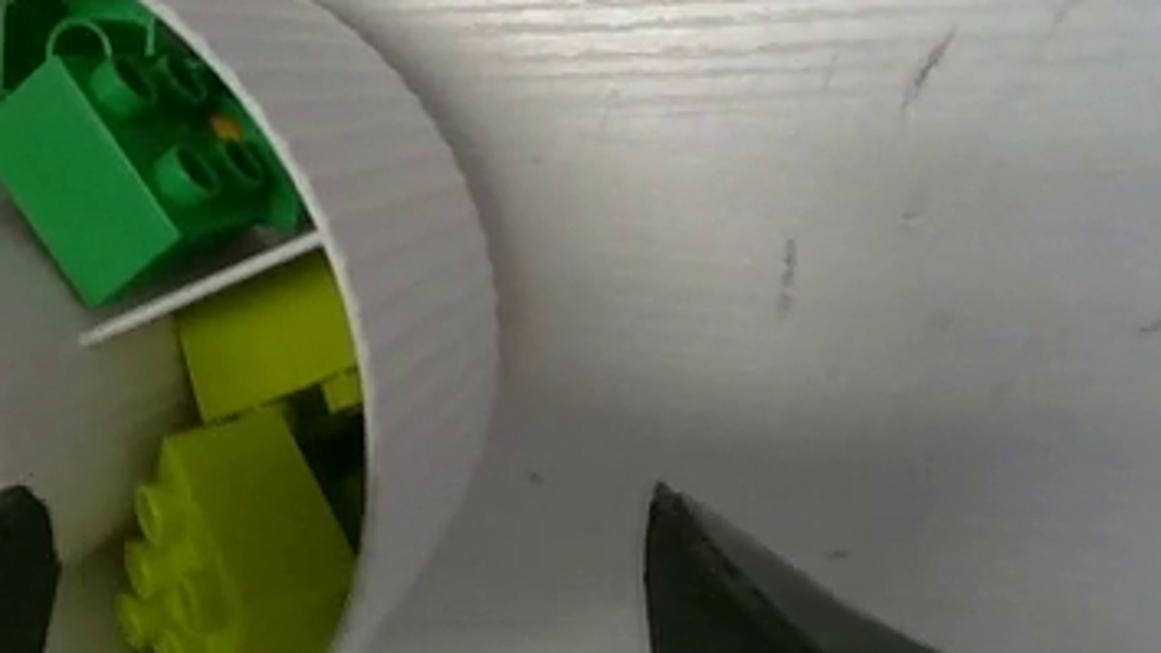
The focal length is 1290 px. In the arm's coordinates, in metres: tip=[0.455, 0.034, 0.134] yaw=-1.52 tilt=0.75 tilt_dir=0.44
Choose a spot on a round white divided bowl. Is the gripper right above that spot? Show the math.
Round white divided bowl: at (434, 326)
Going straight down, the gripper lands at: (568, 350)
Offset right in the picture ≈ -0.007 m
Offset up in the picture ≈ 0.013 m
Picture right, in the arm's axes = (cos(yaw), sin(yaw)) = (cos(-1.52), sin(-1.52)) = (0.051, -0.999)
Picture up, in the arm's axes = (-sin(yaw), cos(yaw)) = (0.999, 0.051)
Move = offset right × picture right + offset up × picture up = -0.007 × (0.051, -0.999) + 0.013 × (0.999, 0.051) = (0.013, 0.008) m
Goal = tip + move = (0.455, 0.034) + (0.013, 0.008) = (0.468, 0.042) m
Length of the move = √(0.013² + 0.008²) = 0.015 m
Lined up (within 0.02 m)? 0.015 < 0.02, so yes
